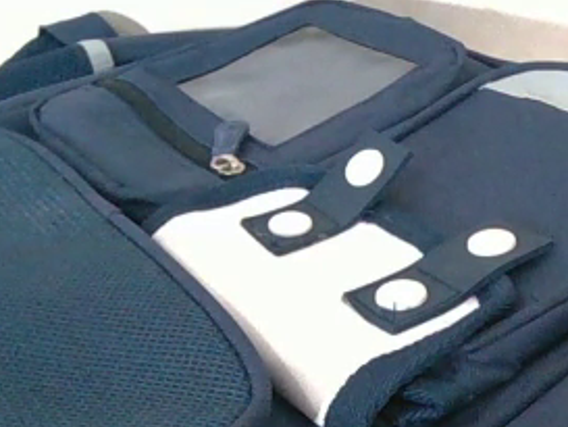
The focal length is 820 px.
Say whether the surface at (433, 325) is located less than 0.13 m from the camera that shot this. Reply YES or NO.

NO.

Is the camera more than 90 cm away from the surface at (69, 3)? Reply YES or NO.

NO.

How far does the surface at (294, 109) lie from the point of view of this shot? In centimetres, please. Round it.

34 cm.

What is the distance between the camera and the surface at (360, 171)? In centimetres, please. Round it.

27 cm.

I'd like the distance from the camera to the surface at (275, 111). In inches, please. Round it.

14 in.

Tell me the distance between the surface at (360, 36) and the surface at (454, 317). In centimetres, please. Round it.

22 cm.

